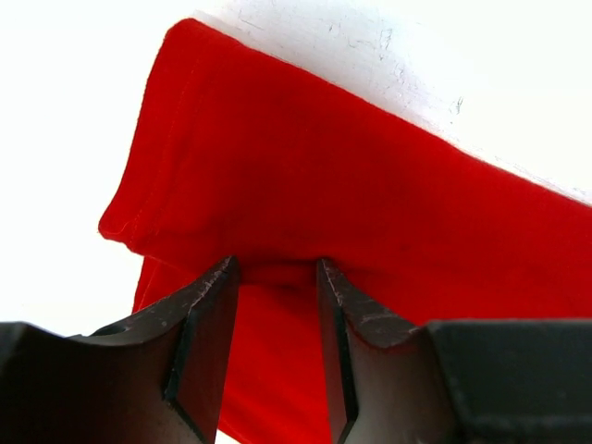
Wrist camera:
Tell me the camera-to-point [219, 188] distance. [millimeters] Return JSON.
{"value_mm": 140}
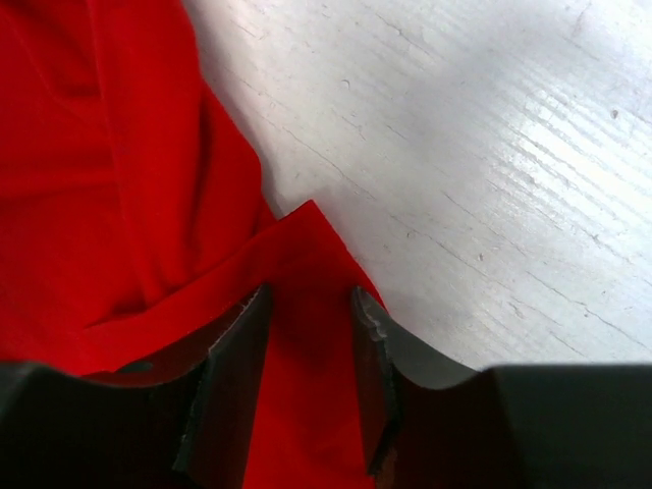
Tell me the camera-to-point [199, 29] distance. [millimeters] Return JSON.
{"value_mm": 136}
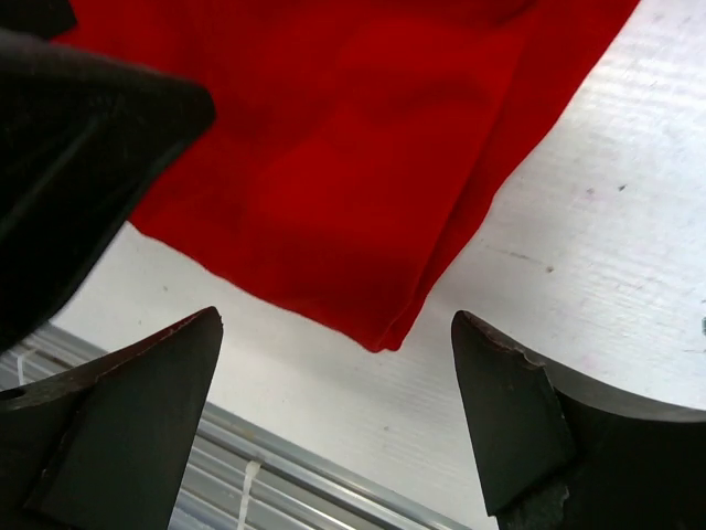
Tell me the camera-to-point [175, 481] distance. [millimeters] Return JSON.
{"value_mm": 115}
